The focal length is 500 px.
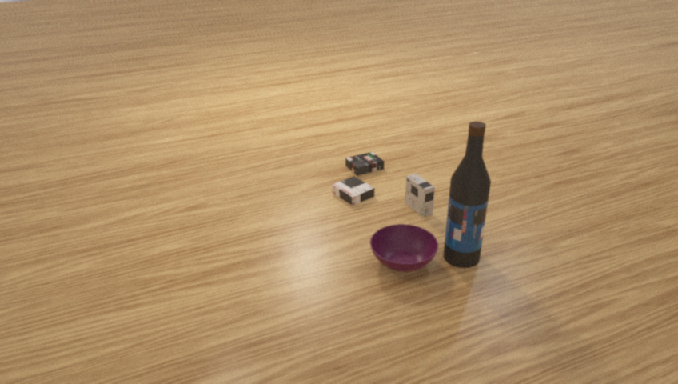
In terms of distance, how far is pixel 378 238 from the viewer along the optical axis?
1061 millimetres

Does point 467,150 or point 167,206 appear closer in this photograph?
point 467,150

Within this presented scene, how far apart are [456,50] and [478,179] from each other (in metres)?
1.786

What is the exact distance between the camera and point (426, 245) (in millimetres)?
1052

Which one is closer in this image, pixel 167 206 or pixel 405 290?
pixel 405 290

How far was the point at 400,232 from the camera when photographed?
1082 mm

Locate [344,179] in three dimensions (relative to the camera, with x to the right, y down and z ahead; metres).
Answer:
(0.016, -0.033, 1.309)

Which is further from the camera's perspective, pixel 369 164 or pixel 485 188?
pixel 369 164

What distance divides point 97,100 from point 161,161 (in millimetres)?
719

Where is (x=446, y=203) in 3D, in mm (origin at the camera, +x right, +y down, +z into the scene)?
(269, 29, 1241)

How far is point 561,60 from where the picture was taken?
231.9 cm

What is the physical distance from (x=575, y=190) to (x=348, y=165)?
1.982 ft

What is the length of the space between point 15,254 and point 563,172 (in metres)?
1.377

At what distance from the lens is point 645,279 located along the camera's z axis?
3.199ft

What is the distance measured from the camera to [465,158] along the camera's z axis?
0.931m

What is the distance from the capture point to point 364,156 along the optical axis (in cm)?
142.6

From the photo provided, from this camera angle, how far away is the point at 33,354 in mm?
850

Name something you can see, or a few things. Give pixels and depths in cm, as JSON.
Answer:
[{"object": "bowl", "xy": [404, 246], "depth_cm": 107.6}, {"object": "box", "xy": [420, 195], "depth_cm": 117.5}, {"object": "bottle", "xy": [468, 203], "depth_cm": 94.3}]
